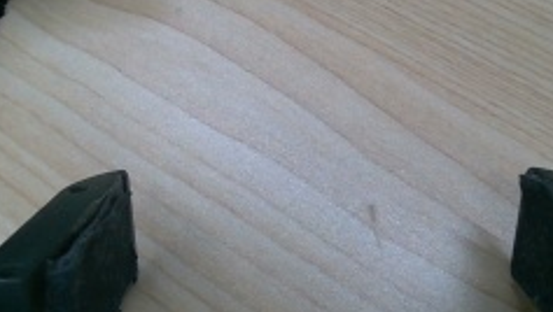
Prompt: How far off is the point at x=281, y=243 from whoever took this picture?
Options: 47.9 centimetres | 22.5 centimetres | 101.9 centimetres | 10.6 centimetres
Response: 10.6 centimetres

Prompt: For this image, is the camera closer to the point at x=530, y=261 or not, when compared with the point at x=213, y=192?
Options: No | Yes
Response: Yes

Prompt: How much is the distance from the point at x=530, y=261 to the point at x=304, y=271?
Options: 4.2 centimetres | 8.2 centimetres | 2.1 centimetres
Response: 4.2 centimetres

